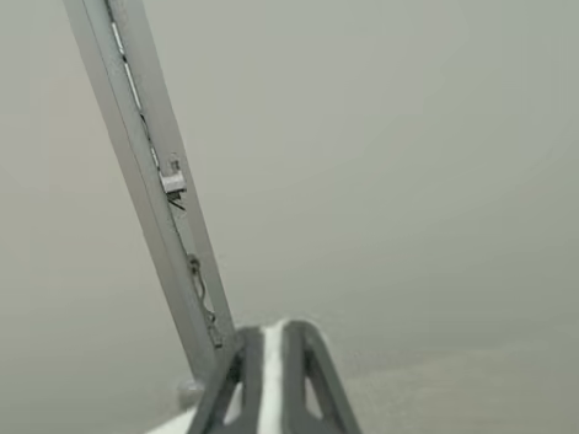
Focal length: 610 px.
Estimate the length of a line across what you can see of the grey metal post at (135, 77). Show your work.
True span ≈ 7.2 cm
Endpoints: (94, 91), (160, 69)
Span in pixels = √((160 - 94)² + (91 - 69)²) = 70 px
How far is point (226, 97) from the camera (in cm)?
63.5
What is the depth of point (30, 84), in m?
0.619
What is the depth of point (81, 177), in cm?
65.5
